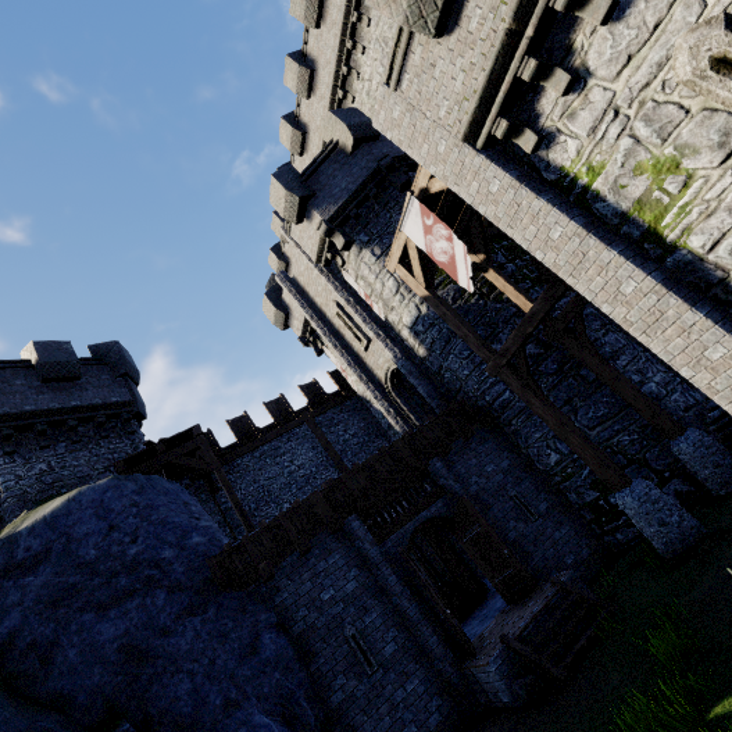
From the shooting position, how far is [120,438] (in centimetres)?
1683

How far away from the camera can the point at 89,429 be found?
1626cm

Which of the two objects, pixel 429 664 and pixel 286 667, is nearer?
pixel 286 667

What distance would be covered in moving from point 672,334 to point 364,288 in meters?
11.7

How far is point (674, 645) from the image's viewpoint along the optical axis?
22.2ft

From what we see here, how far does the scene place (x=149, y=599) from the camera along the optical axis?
373 inches

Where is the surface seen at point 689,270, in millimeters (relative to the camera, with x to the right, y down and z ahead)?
(4985, -1514, 7132)

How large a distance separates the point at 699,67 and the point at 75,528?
14.8m

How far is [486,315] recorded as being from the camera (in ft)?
48.4

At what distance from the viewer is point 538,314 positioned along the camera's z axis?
10.1m

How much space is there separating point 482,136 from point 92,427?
1639 cm

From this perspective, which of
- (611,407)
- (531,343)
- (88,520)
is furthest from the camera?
(531,343)

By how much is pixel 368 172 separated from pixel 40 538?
1535cm

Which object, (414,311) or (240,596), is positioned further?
(414,311)

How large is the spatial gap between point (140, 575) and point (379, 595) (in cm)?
550

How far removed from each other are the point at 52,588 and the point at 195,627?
3.38m

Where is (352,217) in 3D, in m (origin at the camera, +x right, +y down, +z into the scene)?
(-0.57, -5.79, 16.85)

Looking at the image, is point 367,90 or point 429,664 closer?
point 429,664

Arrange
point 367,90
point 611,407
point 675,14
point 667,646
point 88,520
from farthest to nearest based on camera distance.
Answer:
point 367,90
point 611,407
point 88,520
point 667,646
point 675,14

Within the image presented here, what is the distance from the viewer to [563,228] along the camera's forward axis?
25.7 feet

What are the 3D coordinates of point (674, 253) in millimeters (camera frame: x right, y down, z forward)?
(4809, -1793, 7189)

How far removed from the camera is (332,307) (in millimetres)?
19656

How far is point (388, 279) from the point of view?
53.6 ft
